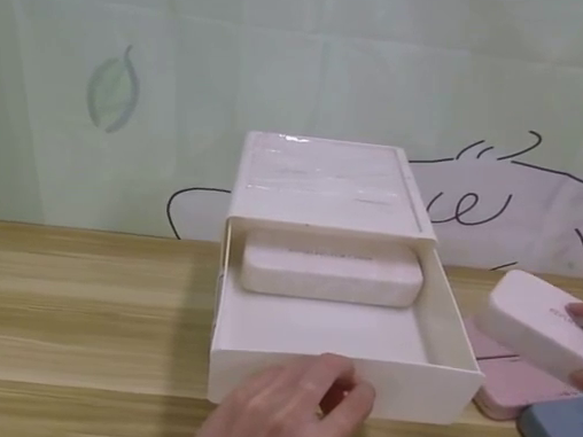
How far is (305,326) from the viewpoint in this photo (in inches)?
18.77

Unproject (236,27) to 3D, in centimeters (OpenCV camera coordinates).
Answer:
(-6.3, -23.9, 65.0)

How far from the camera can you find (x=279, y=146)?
0.626m

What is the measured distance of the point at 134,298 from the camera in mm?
667

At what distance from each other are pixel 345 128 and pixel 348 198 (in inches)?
8.00

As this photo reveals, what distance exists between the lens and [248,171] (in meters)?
0.570

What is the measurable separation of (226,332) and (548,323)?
0.805 feet

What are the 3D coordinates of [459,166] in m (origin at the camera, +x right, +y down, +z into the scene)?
(0.217, -0.074, 0.764)

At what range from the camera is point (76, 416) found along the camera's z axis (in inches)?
20.06

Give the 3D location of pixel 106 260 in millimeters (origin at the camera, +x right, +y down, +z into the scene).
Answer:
(-239, 61, 703)

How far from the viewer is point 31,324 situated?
0.608 meters

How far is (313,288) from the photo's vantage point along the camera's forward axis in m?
0.490

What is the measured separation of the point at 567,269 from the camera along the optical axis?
33.63 inches

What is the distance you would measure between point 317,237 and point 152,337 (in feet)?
0.841

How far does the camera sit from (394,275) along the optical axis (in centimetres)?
49.6

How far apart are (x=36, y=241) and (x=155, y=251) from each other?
159mm

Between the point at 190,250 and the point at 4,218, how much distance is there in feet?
0.900

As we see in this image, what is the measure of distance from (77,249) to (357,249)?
0.395m
